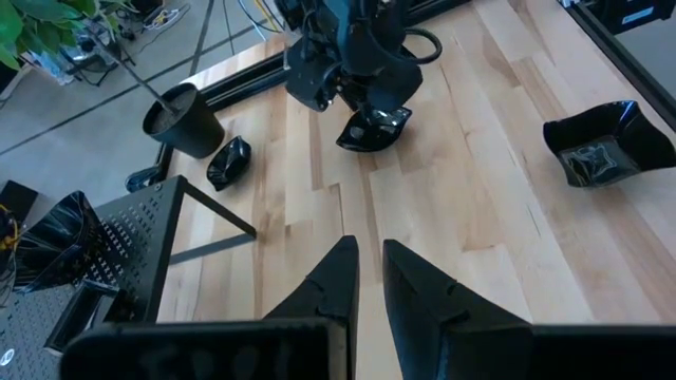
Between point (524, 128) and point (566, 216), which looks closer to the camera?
point (566, 216)

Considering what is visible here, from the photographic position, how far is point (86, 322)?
307mm

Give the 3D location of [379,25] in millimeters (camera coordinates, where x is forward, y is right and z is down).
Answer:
(294, 33, -144)

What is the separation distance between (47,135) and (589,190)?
443.2 centimetres

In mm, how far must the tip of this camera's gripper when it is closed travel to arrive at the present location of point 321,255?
328

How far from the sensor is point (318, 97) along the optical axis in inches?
14.97

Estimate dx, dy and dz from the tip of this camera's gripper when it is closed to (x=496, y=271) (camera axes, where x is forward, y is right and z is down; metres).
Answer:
(0.229, 0.145, 0.059)

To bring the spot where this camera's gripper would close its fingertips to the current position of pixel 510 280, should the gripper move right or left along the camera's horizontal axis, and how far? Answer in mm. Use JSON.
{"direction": "right", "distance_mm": 155}

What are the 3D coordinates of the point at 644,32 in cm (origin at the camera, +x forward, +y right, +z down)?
(59.9, 53.7, -28.5)

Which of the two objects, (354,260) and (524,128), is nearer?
(354,260)

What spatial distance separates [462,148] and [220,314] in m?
0.379

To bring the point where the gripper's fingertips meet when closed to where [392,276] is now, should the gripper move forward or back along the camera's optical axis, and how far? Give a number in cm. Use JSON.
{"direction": "back", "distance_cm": 1.9}

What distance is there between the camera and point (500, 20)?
510 mm

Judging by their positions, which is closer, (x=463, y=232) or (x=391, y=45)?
(x=391, y=45)

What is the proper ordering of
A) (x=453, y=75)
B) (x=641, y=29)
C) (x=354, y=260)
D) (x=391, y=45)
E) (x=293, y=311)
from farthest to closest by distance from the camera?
(x=641, y=29) > (x=453, y=75) > (x=391, y=45) > (x=354, y=260) > (x=293, y=311)

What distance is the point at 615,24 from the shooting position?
1.964 ft

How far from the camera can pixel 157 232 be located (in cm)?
34.3

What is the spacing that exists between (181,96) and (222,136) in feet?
0.322

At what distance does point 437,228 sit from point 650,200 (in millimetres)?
196

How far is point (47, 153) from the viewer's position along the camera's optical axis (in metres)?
3.153

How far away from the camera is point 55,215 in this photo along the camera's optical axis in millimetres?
373

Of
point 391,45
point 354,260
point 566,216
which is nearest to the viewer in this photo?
point 354,260

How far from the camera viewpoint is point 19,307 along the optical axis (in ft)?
1.230

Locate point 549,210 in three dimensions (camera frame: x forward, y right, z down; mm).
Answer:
(347, 213, 18)

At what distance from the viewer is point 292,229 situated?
472mm

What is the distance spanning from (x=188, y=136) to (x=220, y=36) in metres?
2.745

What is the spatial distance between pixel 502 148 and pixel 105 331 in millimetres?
432
